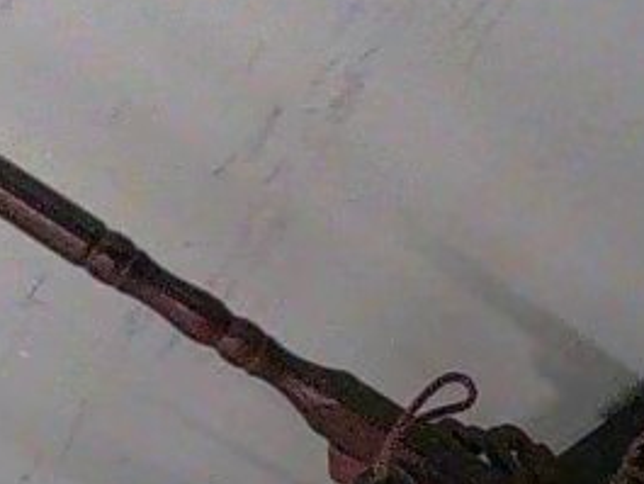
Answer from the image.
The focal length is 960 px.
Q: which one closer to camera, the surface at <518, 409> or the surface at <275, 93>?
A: Pretty sure it's the surface at <275, 93>.
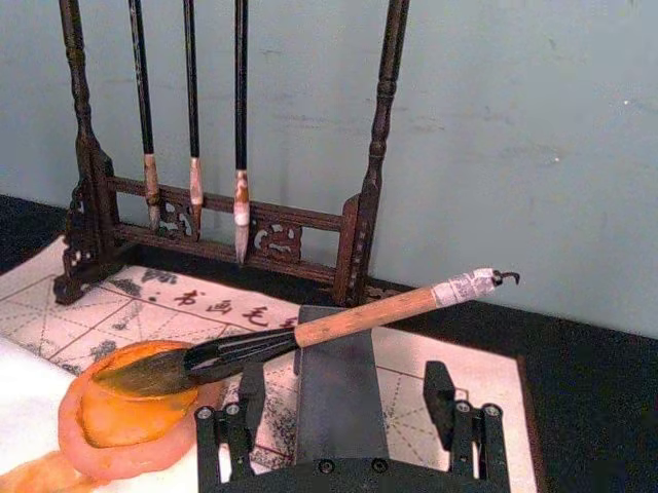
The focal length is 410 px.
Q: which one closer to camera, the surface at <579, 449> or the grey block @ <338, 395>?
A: Pretty sure it's the grey block @ <338, 395>.
